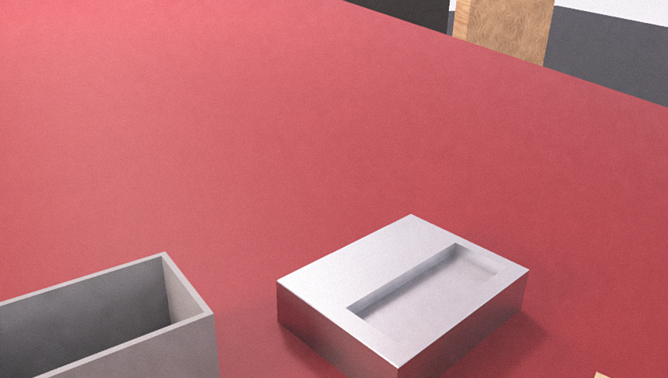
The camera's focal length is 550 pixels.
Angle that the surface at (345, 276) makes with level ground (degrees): 0 deg
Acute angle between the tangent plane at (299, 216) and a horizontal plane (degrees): 0 deg
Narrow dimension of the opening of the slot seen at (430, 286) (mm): 34 mm
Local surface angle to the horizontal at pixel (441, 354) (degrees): 90 deg
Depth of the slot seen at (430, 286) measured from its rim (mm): 8 mm
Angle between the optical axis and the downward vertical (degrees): 64 deg
